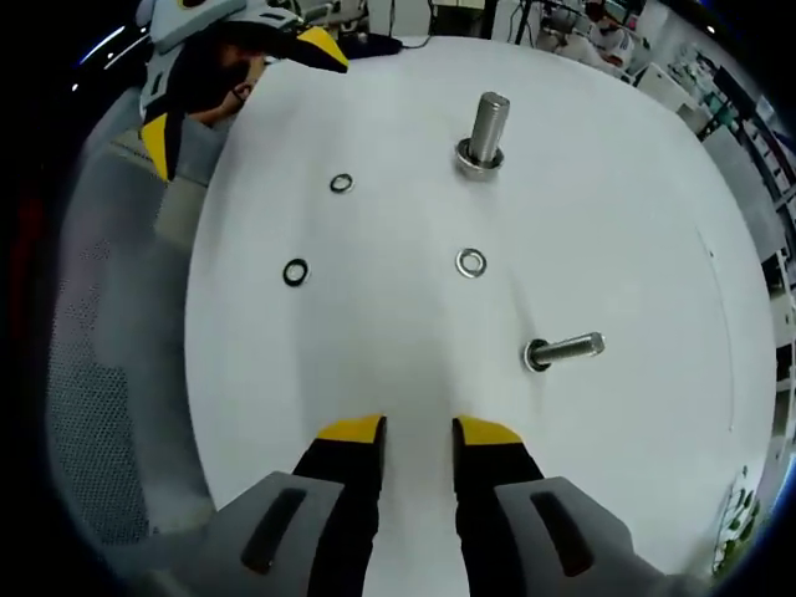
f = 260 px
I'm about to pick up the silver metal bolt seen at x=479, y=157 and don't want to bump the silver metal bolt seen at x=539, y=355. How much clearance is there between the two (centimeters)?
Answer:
approx. 10.9 centimeters
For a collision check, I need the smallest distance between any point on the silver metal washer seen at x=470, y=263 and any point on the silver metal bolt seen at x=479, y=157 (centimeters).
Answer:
approx. 5.0 centimeters
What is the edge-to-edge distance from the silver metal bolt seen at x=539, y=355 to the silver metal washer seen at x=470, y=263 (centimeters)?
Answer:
approx. 4.9 centimeters
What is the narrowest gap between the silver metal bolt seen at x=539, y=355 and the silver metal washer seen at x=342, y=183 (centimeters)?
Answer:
approx. 15.5 centimeters
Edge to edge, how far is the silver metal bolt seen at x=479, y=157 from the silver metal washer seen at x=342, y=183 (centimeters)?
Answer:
approx. 7.3 centimeters
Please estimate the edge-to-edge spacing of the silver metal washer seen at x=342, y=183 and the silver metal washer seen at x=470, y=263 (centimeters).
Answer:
approx. 8.9 centimeters
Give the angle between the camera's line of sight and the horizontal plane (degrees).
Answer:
approx. 73°
